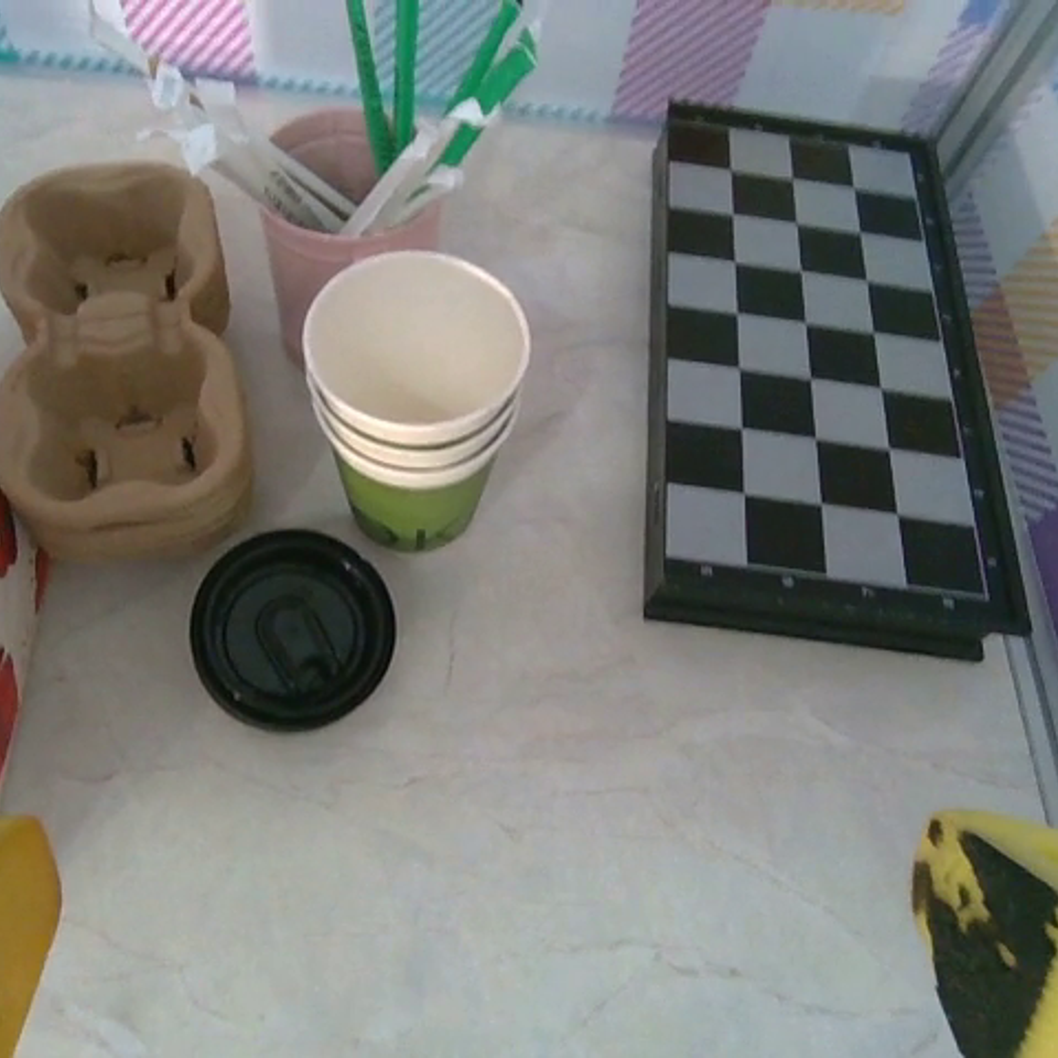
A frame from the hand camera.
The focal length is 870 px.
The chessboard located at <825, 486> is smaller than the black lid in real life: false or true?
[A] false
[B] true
A
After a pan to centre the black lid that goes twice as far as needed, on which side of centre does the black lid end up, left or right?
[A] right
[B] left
A
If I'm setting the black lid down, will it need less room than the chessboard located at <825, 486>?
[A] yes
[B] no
A
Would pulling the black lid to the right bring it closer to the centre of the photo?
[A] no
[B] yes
B
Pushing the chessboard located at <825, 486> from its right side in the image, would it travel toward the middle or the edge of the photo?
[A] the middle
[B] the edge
A
